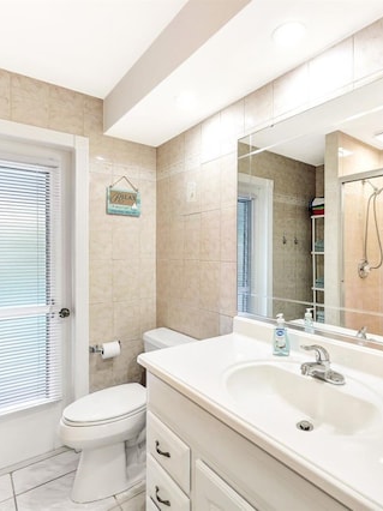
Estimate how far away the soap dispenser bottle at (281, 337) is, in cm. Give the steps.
Edge pixels: (281, 313), (281, 356)
Physical size: about 17.8 cm
Size in pixels = 356 - 313 = 43 px
Focal length: about 300 px
Depth = focal length * physical size / size in pixels = 300 * 17.8 / 43 = 124.2 cm
